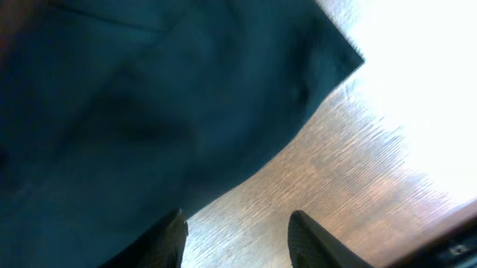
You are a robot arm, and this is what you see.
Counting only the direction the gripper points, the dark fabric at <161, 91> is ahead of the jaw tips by 0.07 m.
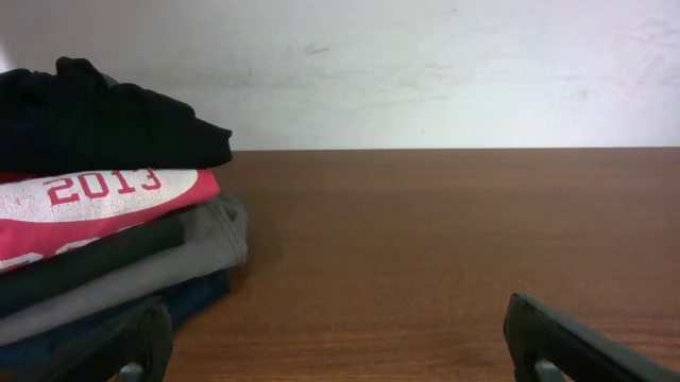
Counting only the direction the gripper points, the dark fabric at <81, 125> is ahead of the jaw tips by 0.18 m.
